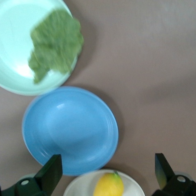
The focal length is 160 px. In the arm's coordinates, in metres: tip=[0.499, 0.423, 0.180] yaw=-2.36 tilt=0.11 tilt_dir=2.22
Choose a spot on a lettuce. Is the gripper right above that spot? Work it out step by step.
Lettuce: pixel (55, 43)
Going straight down, the gripper lands at: (114, 107)
Offset right in the picture ≈ -0.110 m
Offset up in the picture ≈ 0.132 m
Picture right, in the arm's axes = (cos(yaw), sin(yaw)) = (cos(-2.36), sin(-2.36)) = (-0.710, -0.704)
Picture up, in the arm's axes = (-sin(yaw), cos(yaw)) = (0.704, -0.710)
Move = offset right × picture right + offset up × picture up = -0.110 × (-0.710, -0.704) + 0.132 × (0.704, -0.710) = (0.171, -0.016) m
Target = tip + move = (0.499, 0.423) + (0.171, -0.016) = (0.670, 0.407) m
Length of the move = √(0.171² + (-0.016)²) = 0.172 m
Lined up (within 0.02 m)? 0.172 ≥ 0.02, so no
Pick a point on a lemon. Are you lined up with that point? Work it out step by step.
Lemon: pixel (108, 184)
Going straight down, the gripper lands at: (114, 107)
Offset right in the picture ≈ -0.015 m
Offset up in the picture ≈ -0.160 m
Picture right, in the arm's axes = (cos(yaw), sin(yaw)) = (cos(-2.36), sin(-2.36)) = (-0.710, -0.704)
Picture up, in the arm's axes = (-sin(yaw), cos(yaw)) = (0.704, -0.710)
Move = offset right × picture right + offset up × picture up = -0.015 × (-0.710, -0.704) + (-0.160) × (0.704, -0.710) = (-0.102, 0.124) m
Target = tip + move = (0.499, 0.423) + (-0.102, 0.124) = (0.397, 0.547) m
Length of the move = √((-0.102)² + 0.124²) = 0.161 m
Lined up (within 0.02 m)? 0.161 ≥ 0.02, so no
